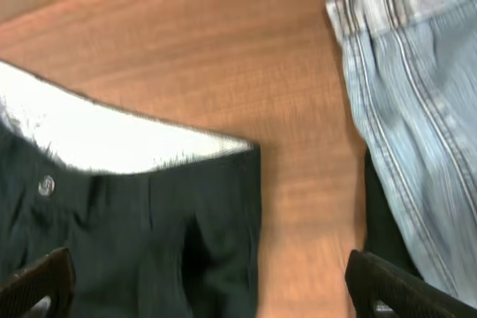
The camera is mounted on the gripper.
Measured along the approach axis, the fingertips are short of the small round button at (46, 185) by 7 in.
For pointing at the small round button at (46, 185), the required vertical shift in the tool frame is down.
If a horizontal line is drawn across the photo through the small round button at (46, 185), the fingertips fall below it.
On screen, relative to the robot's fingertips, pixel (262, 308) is lower.
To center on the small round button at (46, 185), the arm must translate left.
